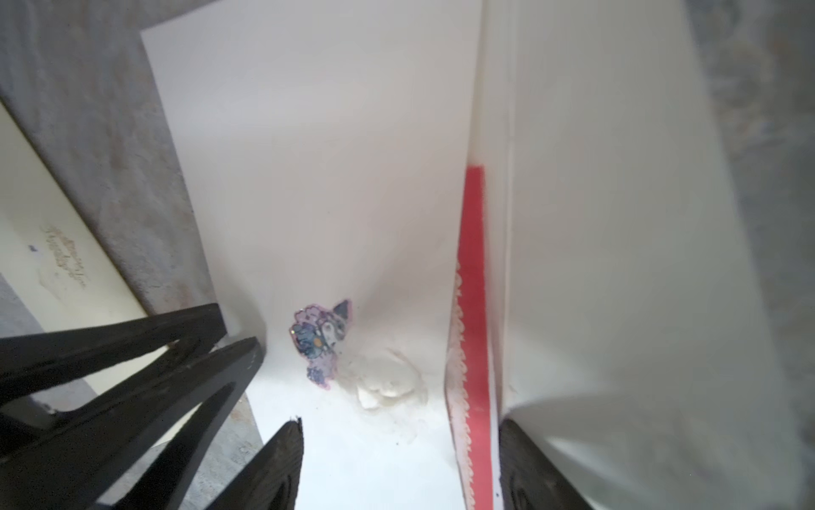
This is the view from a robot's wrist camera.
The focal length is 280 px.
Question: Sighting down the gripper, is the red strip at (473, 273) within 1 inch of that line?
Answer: no

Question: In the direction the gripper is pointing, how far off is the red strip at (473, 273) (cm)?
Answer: approximately 1.2 centimeters

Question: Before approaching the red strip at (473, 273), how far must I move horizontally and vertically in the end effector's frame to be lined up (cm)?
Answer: 2.4 centimeters right, 5.1 centimeters up

